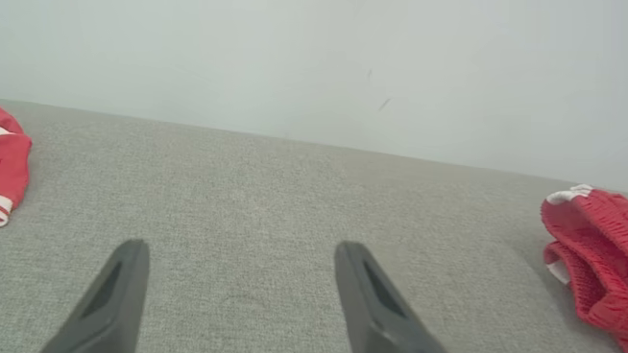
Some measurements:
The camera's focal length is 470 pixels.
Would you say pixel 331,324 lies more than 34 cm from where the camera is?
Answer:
no
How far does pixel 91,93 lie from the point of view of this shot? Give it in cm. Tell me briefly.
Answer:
In camera coordinates, pixel 91,93 has a depth of 56.7 cm.
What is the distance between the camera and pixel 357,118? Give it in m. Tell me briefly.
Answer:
The camera sees pixel 357,118 at a depth of 0.657 m.
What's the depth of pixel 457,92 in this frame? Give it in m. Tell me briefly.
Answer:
The depth of pixel 457,92 is 0.668 m.
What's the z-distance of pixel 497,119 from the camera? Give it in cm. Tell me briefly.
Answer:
Along the camera's viewing axis, pixel 497,119 is 69.7 cm out.
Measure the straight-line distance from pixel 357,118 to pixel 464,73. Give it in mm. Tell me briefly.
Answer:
The real-world distance between pixel 357,118 and pixel 464,73 is approximately 142 mm.
